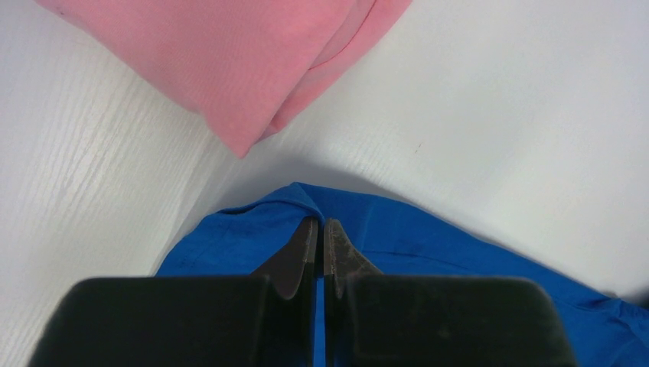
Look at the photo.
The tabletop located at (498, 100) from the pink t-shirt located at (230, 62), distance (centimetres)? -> 18.0
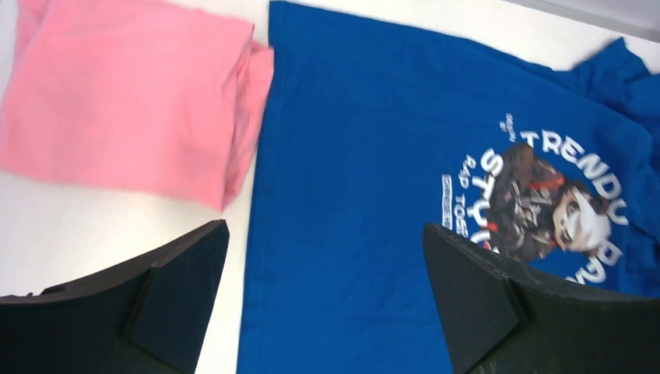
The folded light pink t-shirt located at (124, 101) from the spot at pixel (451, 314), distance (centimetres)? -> 35.1
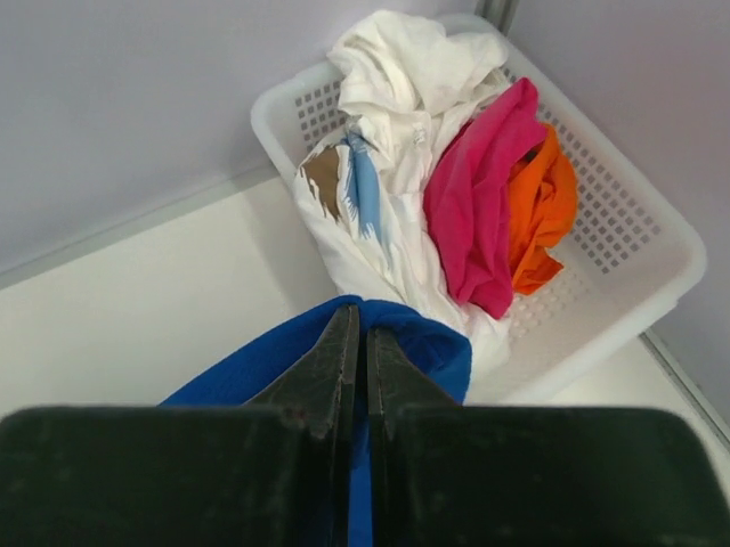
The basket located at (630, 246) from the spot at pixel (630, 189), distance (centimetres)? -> 5.1
